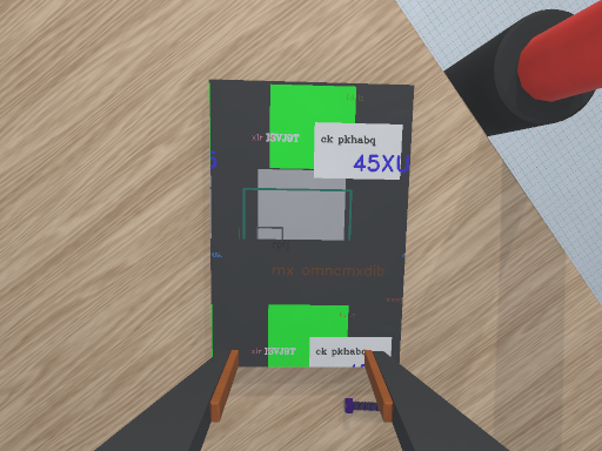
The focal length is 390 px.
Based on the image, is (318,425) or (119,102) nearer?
(119,102)

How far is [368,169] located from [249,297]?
0.480 feet

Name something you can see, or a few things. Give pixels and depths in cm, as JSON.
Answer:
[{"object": "book", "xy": [308, 220], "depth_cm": 32.2}, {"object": "bolt", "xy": [359, 405], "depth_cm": 35.6}]

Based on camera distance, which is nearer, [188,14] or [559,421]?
[188,14]

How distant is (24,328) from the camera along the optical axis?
345 millimetres

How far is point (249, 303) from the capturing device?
0.330 m

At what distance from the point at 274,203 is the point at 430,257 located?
150mm

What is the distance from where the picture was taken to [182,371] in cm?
35.5

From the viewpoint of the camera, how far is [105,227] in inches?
13.23

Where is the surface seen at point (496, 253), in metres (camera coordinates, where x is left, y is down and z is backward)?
(-0.177, 0.025, -0.351)

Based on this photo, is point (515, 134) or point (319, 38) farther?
point (515, 134)

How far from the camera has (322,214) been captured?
32.2 cm

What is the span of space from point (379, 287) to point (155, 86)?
253 mm

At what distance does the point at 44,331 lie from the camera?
346 millimetres

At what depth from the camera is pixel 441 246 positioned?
349mm

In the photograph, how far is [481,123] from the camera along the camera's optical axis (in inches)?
14.78

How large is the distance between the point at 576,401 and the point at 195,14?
493mm

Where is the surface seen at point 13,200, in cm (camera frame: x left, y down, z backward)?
(24.5, -2.2, -33.0)
